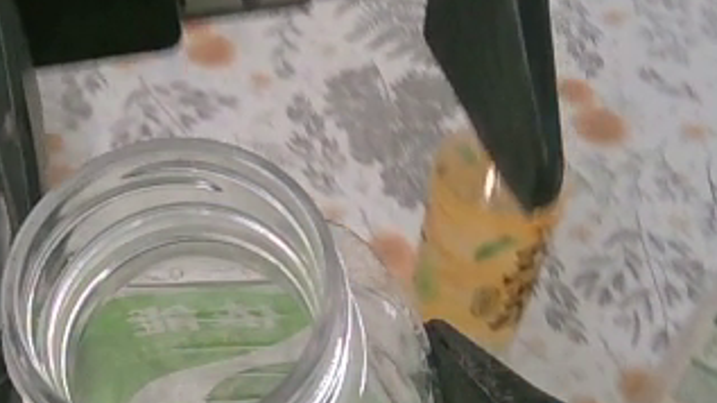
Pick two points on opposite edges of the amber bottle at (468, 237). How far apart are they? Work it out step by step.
Physical size ~ 5.7 cm
Edges: (424, 223), (542, 262)
Apparent size = sqrt((542 - 424)**2 + (262 - 223)**2) = 124 px
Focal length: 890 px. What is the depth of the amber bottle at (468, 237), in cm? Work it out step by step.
Distance from the camera = focal length * physical size / apparent size = 890 * 5.7 / 124 = 40.9 cm
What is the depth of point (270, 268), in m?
0.121
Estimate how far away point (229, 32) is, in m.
0.743
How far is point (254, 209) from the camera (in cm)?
11.8
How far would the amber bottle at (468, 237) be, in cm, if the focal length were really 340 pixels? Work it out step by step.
Distance from the camera = focal length * physical size / apparent size = 340 * 5.7 / 124 = 15.6 cm
